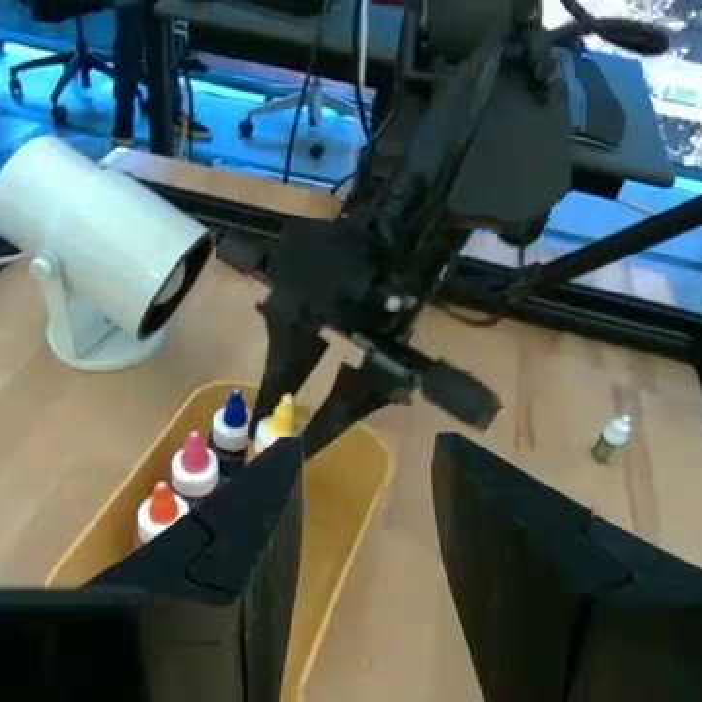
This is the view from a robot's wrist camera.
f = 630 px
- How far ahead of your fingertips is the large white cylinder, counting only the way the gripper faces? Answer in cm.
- 38.0 cm
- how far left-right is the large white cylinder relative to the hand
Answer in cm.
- Left 19.4 cm
